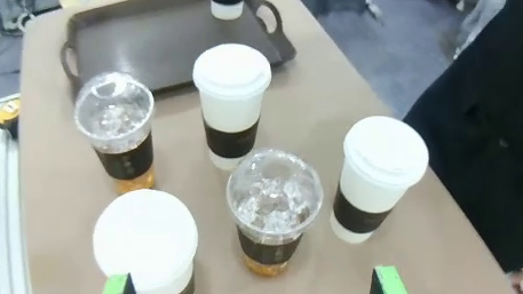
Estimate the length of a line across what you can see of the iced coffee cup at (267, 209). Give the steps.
Real size ≈ 8.4 cm
Edge pixels: (228, 186), (305, 231)
Apparent size = sqrt((305 - 228)^2 + (231 - 186)^2) = 89 px
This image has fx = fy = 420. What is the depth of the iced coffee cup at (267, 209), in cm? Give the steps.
Distance from the camera = focal length * real size / apparent size = 420 * 8.4 / 89 = 39.6 cm
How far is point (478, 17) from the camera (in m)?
2.199
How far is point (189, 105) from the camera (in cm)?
64.1
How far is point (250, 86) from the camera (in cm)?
45.1
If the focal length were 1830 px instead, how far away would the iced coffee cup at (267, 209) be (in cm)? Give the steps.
Distance from the camera = focal length * real size / apparent size = 1830 * 8.4 / 89 = 172.7 cm
